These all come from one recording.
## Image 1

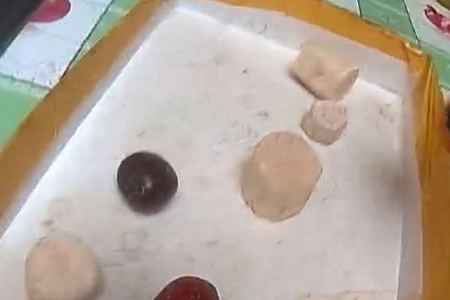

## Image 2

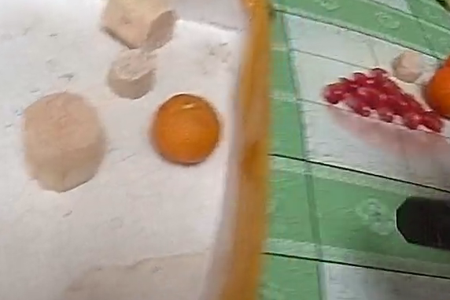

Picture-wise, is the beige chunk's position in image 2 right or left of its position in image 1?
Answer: left
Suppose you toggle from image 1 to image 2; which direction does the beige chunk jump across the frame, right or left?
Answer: left
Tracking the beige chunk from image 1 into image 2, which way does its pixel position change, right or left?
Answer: left
